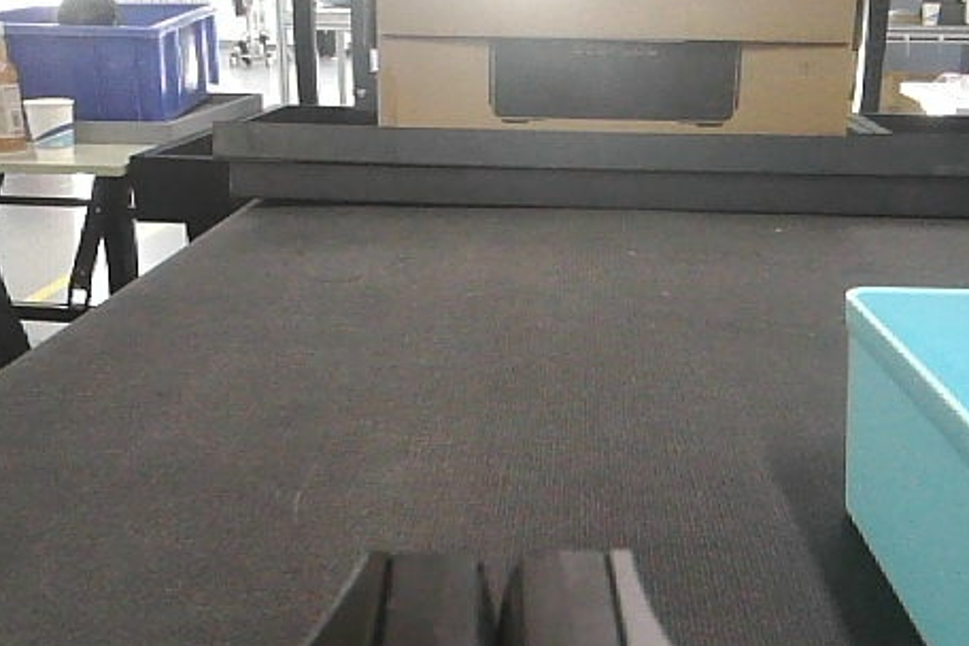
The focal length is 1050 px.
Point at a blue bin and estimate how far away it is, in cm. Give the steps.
Position in the image: (149, 69)
Edges: (81, 26), (81, 120)
Span in pixels = 120 - 26 = 94 px
True span ≈ 13.1 cm
Depth = focal length * true span / span in pixels = 1050 * 13.1 / 94 = 146.3 cm
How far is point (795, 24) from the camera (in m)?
0.974
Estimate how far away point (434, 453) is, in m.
0.514
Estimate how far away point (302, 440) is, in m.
0.530
